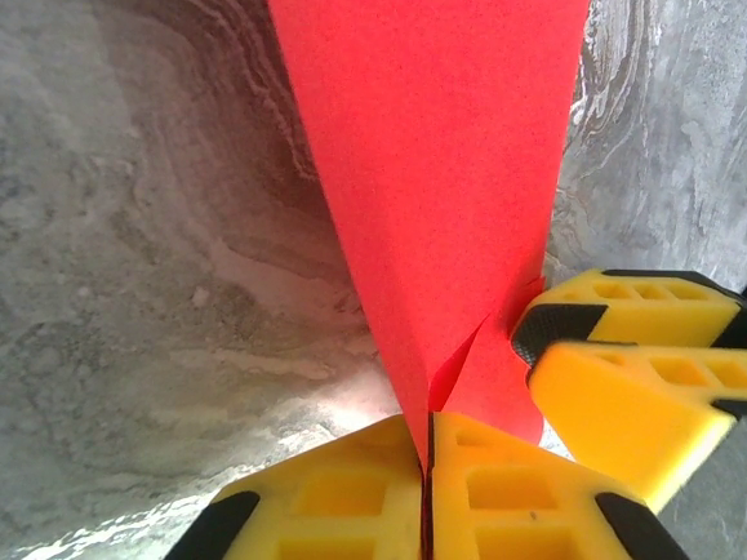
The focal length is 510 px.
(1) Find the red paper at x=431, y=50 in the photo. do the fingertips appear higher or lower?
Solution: lower
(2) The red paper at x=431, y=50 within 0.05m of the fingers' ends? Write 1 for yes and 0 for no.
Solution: 0
